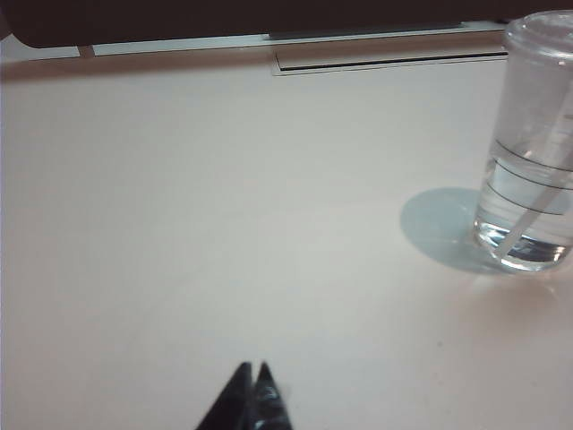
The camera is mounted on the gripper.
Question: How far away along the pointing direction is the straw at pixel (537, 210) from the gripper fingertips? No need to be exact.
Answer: 16 cm

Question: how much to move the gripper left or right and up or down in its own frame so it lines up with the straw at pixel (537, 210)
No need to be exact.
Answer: 16 cm right and 4 cm down

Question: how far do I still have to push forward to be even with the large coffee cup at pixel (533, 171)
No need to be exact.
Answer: 16 cm

